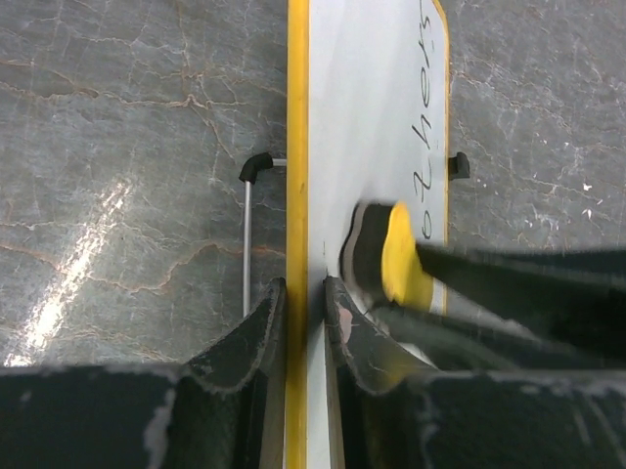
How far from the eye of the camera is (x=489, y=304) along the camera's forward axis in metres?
0.176

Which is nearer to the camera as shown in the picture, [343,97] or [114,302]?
[343,97]

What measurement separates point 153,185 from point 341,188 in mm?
157

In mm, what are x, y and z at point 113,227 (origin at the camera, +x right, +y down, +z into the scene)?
(-122, -4, 258)

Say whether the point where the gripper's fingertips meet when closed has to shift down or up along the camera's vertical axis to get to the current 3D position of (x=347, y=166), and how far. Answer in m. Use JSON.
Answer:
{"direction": "up", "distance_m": 0.044}

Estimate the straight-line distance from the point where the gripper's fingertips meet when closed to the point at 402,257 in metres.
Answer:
0.041

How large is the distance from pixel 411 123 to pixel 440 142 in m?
0.071

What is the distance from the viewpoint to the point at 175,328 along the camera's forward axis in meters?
0.271

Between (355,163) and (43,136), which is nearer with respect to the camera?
(355,163)

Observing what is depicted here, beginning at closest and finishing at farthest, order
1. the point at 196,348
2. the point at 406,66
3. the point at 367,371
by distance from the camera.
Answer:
the point at 367,371
the point at 406,66
the point at 196,348

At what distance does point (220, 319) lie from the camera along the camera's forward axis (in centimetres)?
28.1

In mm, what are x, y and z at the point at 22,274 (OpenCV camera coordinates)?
(-168, 23, 242)

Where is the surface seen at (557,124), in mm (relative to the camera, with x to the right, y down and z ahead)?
(218, -98, 376)

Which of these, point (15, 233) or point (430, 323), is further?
point (15, 233)

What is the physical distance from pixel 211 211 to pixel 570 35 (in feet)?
1.165

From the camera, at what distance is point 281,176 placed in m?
0.292

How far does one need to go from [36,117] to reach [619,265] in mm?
292

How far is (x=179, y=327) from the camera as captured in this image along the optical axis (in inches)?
10.71

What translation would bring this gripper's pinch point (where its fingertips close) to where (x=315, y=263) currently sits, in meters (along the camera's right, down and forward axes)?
(0.003, -0.010, -0.012)

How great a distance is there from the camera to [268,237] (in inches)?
11.42

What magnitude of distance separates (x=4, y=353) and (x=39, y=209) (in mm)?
85

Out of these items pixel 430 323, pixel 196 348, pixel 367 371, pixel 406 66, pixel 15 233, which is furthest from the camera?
pixel 196 348

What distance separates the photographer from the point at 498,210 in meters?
0.356

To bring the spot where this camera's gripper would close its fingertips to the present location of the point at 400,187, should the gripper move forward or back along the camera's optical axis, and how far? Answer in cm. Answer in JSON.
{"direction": "forward", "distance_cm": 6.2}

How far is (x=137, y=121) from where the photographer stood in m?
0.260

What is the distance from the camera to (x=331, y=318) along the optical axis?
107 mm

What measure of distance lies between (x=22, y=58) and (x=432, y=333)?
10.41 inches
